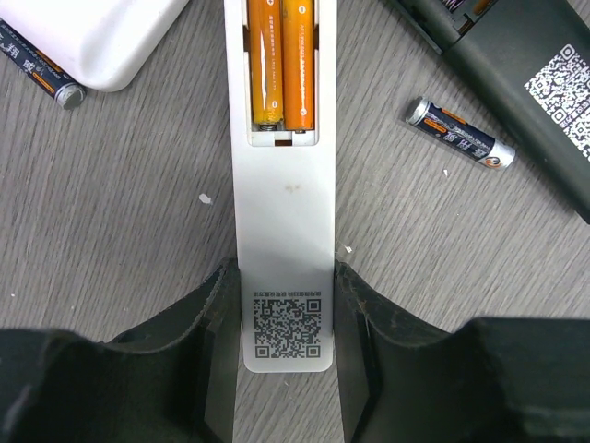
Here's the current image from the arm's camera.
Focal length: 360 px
From the fingertips, the distance to the orange battery seen at (298,23) comes to 3.5 inches.
Seen from the camera, the white casing seen at (283,184) lies at a depth of 4.8 inches.
